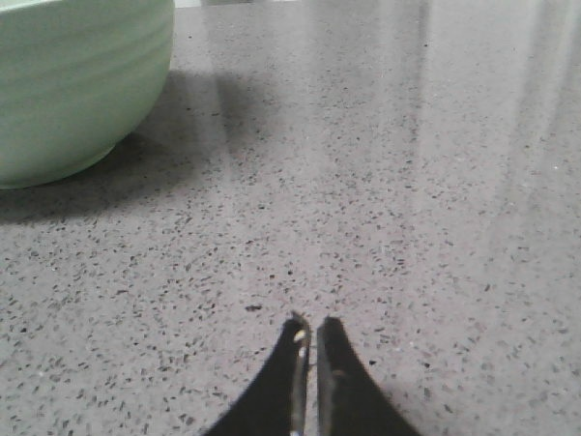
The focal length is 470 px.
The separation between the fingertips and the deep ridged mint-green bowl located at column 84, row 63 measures 15.9 cm.
